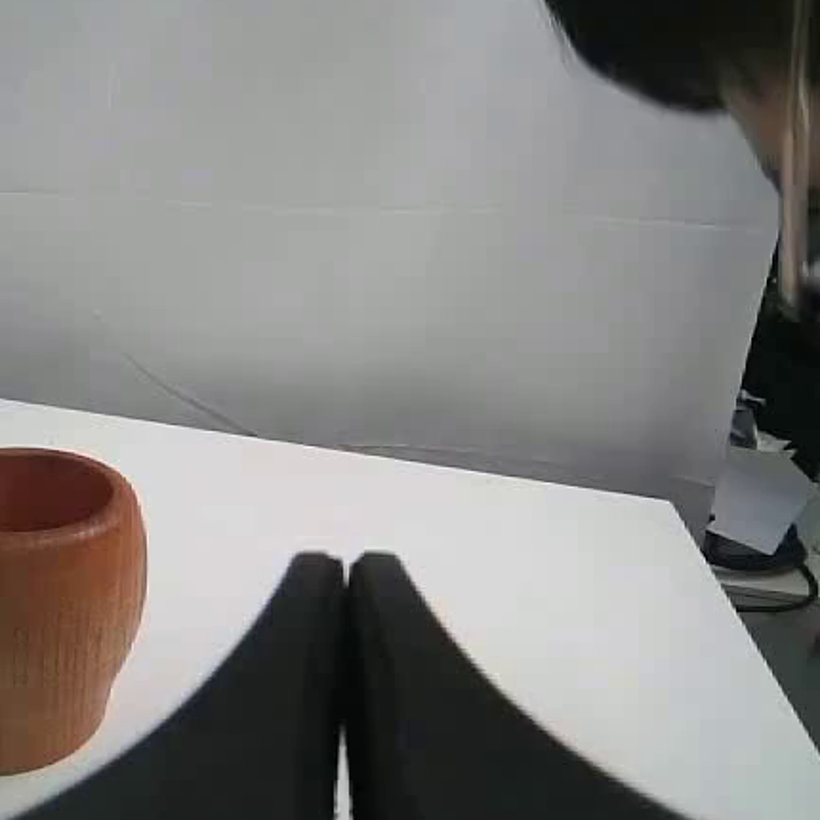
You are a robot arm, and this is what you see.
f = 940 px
end effector lateral offset to the mortar at x=12, y=605: left 12 cm
